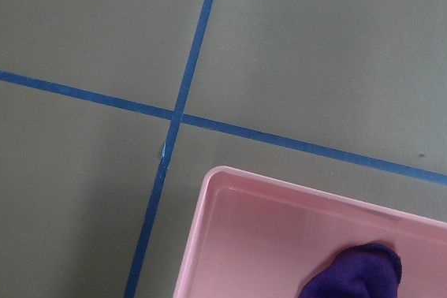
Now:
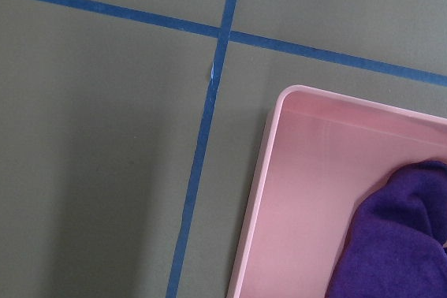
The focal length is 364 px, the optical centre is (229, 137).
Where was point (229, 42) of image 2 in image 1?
[181, 124]
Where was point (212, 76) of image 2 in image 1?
[163, 155]
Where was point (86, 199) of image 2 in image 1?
[30, 272]
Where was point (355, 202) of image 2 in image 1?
[300, 283]
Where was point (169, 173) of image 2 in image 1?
[114, 248]
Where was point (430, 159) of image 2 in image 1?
[374, 242]
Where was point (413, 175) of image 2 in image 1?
[355, 258]
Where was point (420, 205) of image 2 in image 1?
[363, 289]
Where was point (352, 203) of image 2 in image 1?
[296, 285]
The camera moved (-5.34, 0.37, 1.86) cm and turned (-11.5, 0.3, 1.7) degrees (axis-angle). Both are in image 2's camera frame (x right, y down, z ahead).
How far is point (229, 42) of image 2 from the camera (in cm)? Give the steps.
Same point in image 1: (181, 124)
Lens distortion: small
With the camera's turn undone = (181, 124) rotated by (11.5, -0.3, -1.7) degrees = (176, 51)
Shift in x = 176 − 229 = -53 px
Pixels from centre = 176 − 229 = -53 px
Depth = (focal length × move right − pixels from centre × move ahead) / shift = (364 × (-5.34) − (-53) × 1.86) / (-53) = (-1943.76 − (-98.58)) / (-53) = -1845.18 / (-53) = 34.8 cm
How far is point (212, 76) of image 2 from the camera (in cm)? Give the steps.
Same point in image 1: (163, 155)
Lens distortion: small
With the camera's turn undone = (163, 155) rotated by (11.5, -0.3, -1.7) degrees = (160, 84)
Shift in x = 160 − 212 = -52 px
Pixels from centre = 160 − 229 = -69 px
Depth = (focal length × move right − pixels from centre × move ahead) / shift = (364 × (-5.34) − (-69) × 1.86) / (-52) = (-1943.76 − (-128.34)) / (-52) = -1815.42 / (-52) = 34.9 cm
